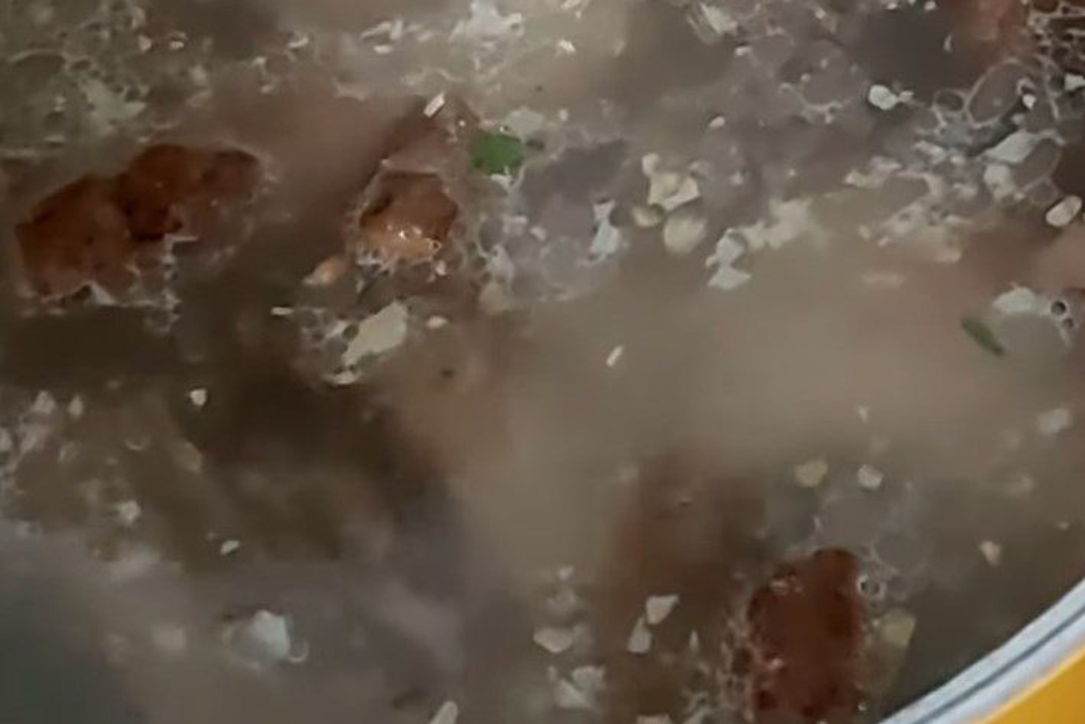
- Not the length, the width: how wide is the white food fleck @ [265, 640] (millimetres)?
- 9mm
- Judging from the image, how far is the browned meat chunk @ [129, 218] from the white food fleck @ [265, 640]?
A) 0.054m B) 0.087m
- B) 0.087m
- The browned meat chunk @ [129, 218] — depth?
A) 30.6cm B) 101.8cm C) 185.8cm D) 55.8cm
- D) 55.8cm
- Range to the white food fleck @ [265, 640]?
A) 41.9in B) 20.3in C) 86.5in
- B) 20.3in
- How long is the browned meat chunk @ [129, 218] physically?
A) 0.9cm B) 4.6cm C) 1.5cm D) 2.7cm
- B) 4.6cm
